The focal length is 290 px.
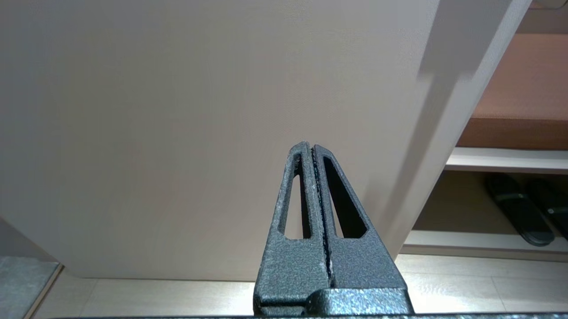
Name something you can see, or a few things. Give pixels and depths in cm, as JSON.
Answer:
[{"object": "door", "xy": [200, 111], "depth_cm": 45.3}]

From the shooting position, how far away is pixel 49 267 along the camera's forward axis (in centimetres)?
83.6

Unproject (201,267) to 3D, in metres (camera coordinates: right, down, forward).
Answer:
(-0.239, 0.305, 0.852)

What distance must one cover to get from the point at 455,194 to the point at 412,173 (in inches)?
22.63

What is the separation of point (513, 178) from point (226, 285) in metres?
1.045

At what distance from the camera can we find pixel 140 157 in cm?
53.2

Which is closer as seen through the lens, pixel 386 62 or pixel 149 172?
pixel 386 62

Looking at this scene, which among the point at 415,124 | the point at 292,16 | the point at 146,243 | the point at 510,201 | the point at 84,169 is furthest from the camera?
the point at 510,201

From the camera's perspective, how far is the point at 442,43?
0.362 metres

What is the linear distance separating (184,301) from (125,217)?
301 millimetres

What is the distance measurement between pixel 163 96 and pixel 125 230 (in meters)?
0.440

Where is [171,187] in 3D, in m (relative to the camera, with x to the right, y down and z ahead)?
(-0.228, 0.047, 0.591)

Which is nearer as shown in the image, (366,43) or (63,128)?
(366,43)

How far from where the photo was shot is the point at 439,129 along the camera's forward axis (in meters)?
0.459

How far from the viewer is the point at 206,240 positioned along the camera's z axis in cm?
73.4

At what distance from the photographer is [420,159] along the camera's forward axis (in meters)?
0.510

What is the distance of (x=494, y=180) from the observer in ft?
3.273

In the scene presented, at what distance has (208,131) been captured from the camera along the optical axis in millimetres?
482
